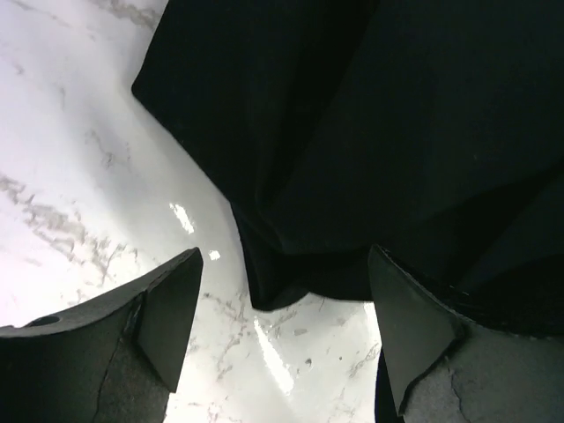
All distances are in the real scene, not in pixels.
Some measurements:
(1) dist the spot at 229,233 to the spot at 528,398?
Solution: I'd say 6.3 inches.
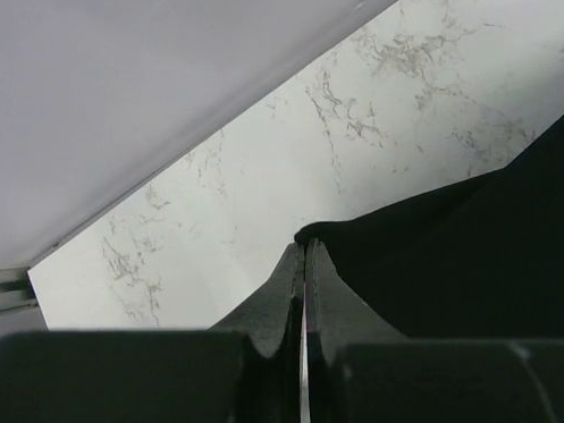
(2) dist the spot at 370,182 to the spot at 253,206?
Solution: I'd say 2.9 inches.
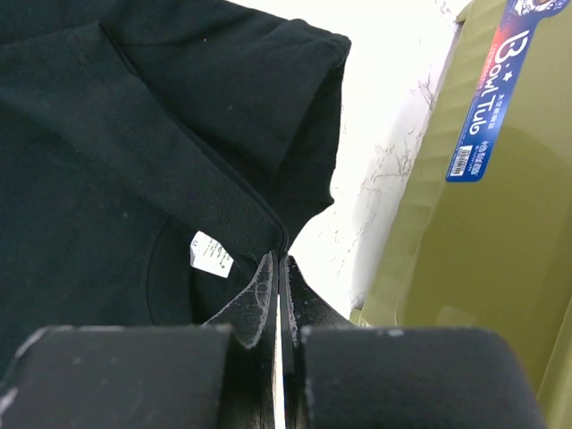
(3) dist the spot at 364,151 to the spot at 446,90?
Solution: I'd say 2.7 inches.
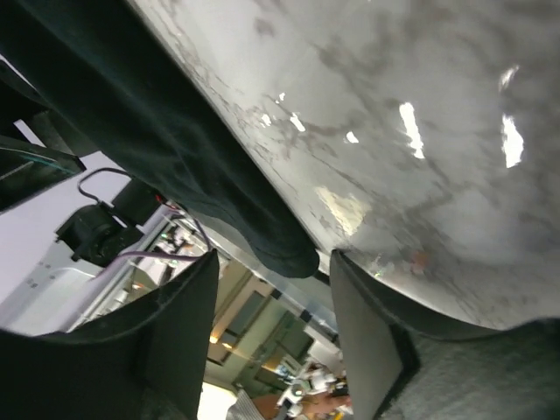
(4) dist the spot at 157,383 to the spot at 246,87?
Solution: I'd say 2.5 inches.
